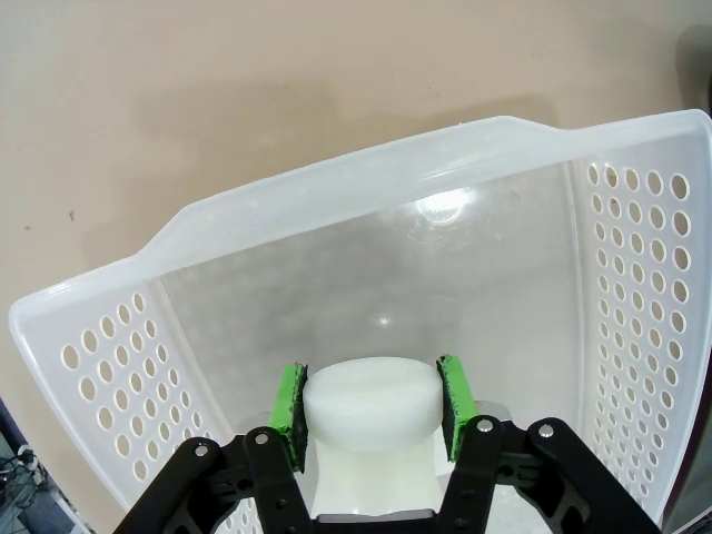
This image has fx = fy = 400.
Question: Tell me the distance between the camera and the basket wall seen at <623, 289>.
Answer: ~14.0 cm

Question: Tell me the distance between the camera and the surface at <392, 174>.
Answer: ~7.8 cm

Question: Tell me the distance between the camera and the surface at <549, 298>.
Answer: ~16.8 cm

Question: Tell me the distance between the camera and the surface at <329, 83>.
Answer: ~14.1 cm

Question: Tell me the distance between the camera and the surface at <196, 89>.
Answer: ~13.9 cm

Question: Tell me the distance between the camera and the surface at <612, 30>.
Answer: ~13.3 cm

Question: What's the camera depth reading for the surface at <498, 395>?
Answer: ~18.3 cm

